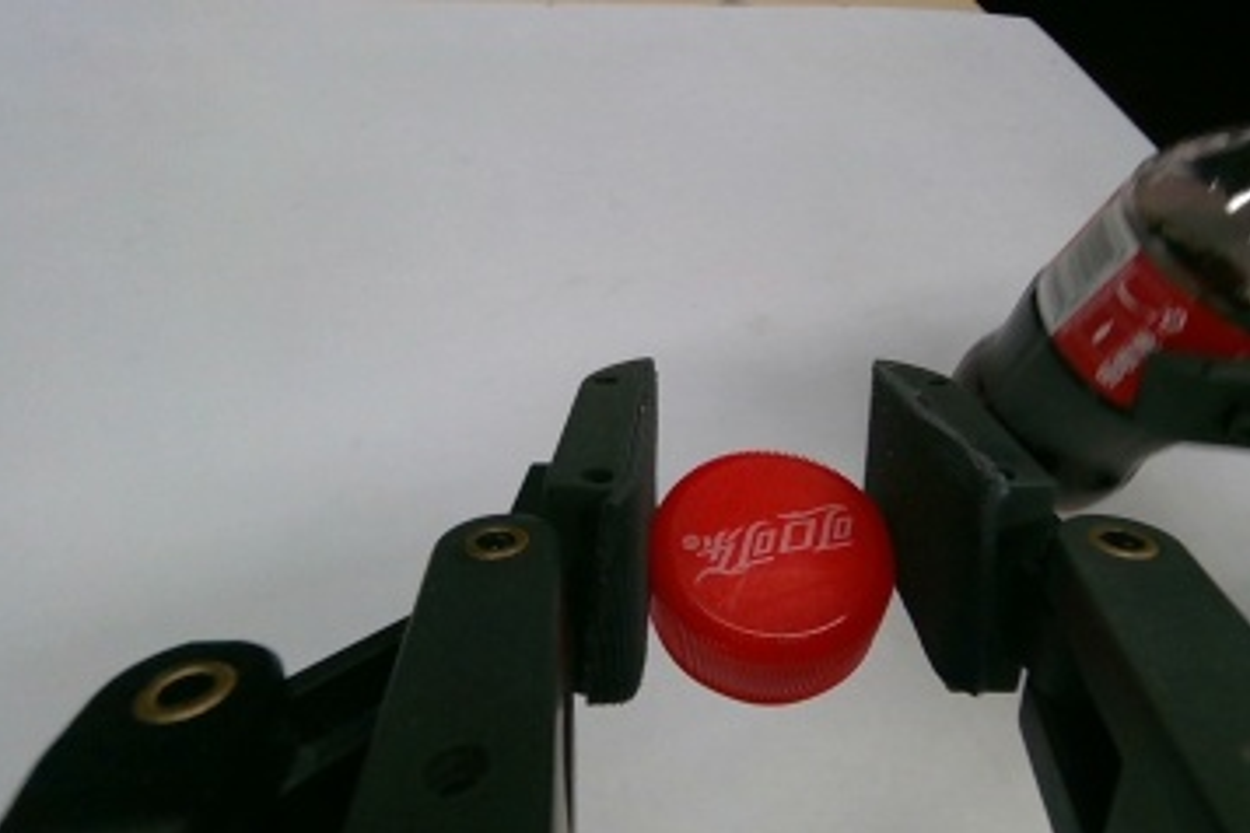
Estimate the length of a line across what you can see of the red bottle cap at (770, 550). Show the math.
Physical size ≈ 3.2 cm
Edge pixels: (770, 453), (770, 705)
Size in the image = 705 - 453 = 252 px
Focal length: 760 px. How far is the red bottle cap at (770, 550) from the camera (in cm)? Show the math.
Depth = focal length · physical size / size in the image = 760 · 3.2 / 252 = 9.7 cm
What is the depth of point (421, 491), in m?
0.232
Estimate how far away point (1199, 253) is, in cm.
18.2
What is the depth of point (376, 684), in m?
0.070
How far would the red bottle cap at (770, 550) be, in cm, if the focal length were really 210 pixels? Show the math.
Depth = focal length · physical size / size in the image = 210 · 3.2 / 252 = 2.7 cm
